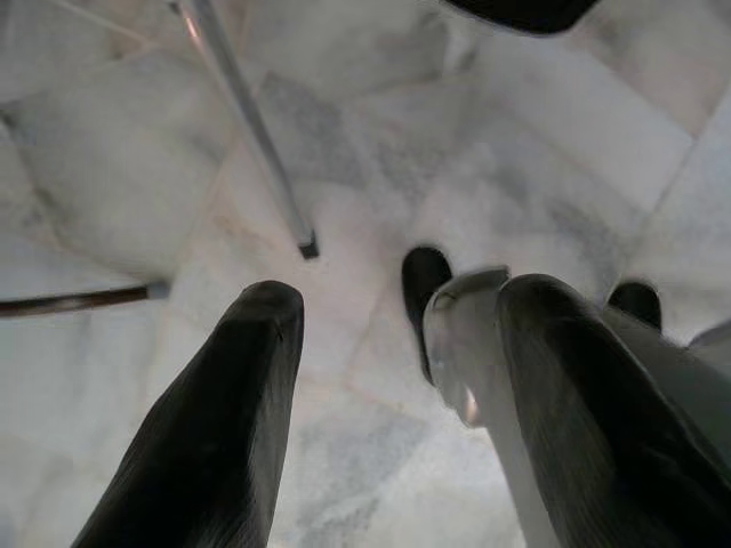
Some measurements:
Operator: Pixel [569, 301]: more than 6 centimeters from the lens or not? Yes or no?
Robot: yes
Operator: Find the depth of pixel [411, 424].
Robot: I'd say 64.9 centimeters.
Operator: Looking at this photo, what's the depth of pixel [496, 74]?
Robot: The depth is 61.2 centimeters.
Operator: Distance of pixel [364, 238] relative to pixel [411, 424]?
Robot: Around 26.8 centimeters.
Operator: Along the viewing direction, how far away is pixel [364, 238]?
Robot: Close to 63.1 centimeters.
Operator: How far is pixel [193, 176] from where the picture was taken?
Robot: 62.6 centimeters or so.
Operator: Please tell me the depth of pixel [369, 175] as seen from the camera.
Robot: Looks like 62.4 centimeters.
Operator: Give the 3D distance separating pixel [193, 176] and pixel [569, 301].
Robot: Just about 62.4 centimeters.
